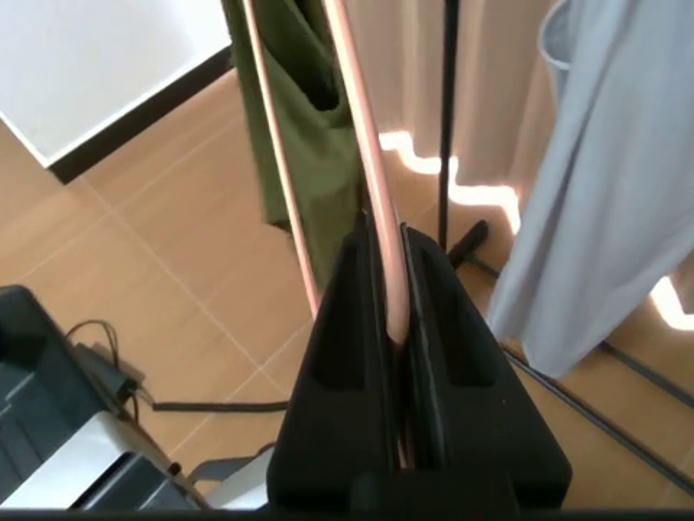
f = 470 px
Question: What depth would a depth sensor at the camera report for the spot at pixel column 268, row 271?
Answer: ~1.30m.

Question: Find the distance between the spot at pixel column 181, row 168 and the camera.
Answer: ~1.56m.

Question: What's the depth of the spot at pixel column 112, row 177 in this frame?
Answer: ~1.61m.

Question: Could you estimate how much farther the spot at pixel column 223, row 306 is from the camera than the spot at pixel column 691, row 207?
Answer: ~0.78m.

